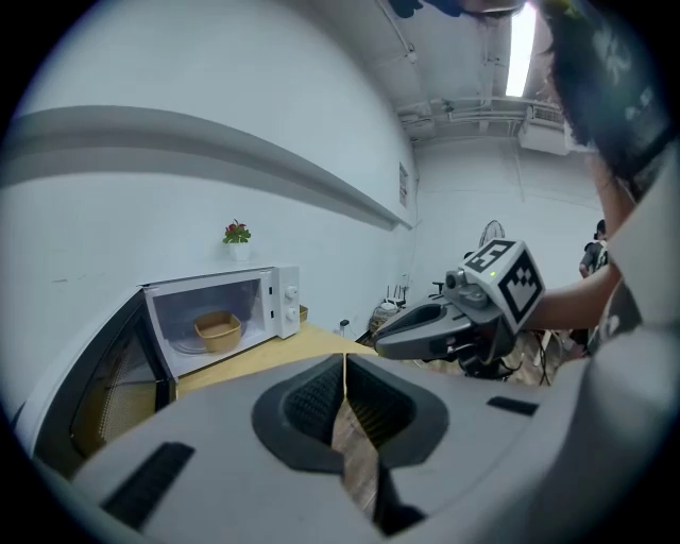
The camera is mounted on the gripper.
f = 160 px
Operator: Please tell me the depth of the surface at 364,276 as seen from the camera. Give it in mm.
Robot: 1621 millimeters
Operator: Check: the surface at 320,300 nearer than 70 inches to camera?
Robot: Yes
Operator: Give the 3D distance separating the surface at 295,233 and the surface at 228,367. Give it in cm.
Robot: 73.0 centimeters
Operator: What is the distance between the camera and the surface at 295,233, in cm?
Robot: 89.4 centimeters
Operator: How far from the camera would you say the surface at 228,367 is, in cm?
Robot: 34.8 centimeters
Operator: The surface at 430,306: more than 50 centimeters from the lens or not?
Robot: No
